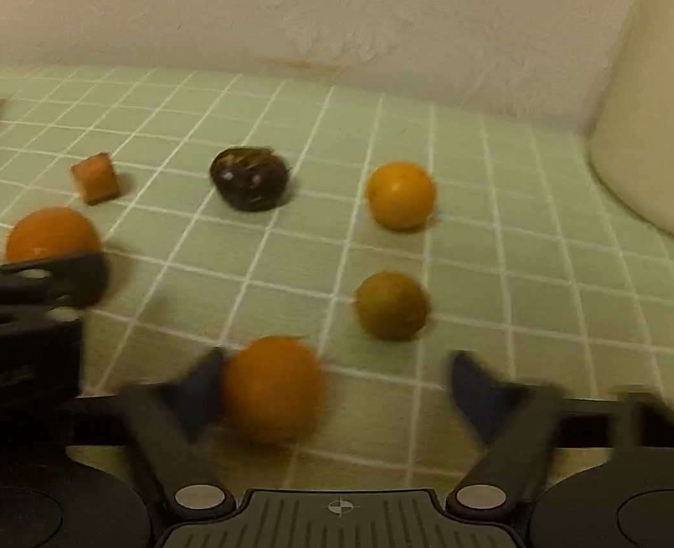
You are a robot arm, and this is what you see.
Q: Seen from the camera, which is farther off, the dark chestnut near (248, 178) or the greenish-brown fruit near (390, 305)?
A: The dark chestnut is farther.
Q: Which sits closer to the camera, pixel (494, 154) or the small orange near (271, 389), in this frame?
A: The small orange near (271, 389), it seems.
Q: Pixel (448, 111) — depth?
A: Estimated at 0.336 m.
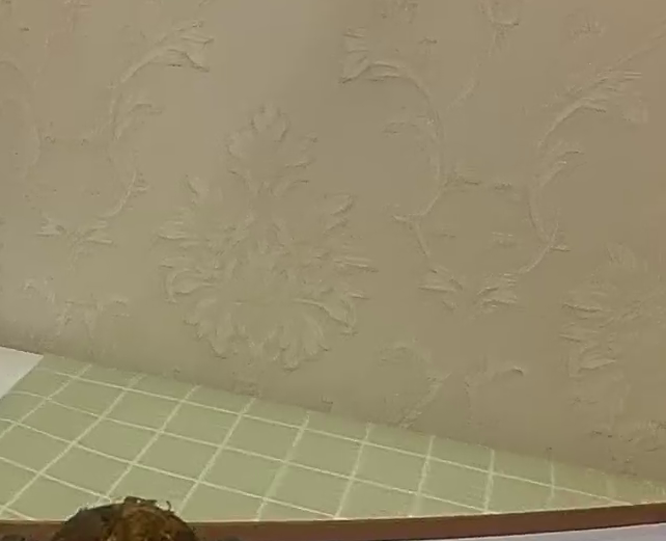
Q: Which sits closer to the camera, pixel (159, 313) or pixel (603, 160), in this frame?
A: Pixel (603, 160), it seems.
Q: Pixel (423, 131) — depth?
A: Estimated at 0.451 m.
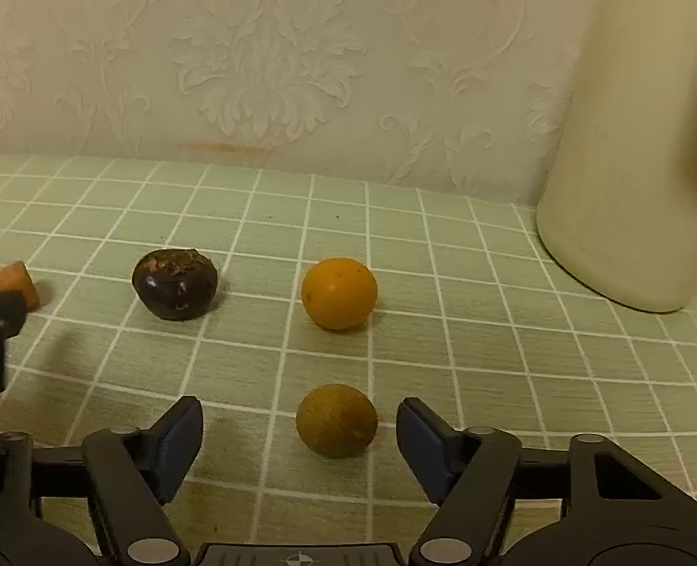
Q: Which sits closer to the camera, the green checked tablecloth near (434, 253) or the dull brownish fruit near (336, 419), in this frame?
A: The dull brownish fruit, it seems.
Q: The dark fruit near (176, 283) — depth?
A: Estimated at 0.213 m.
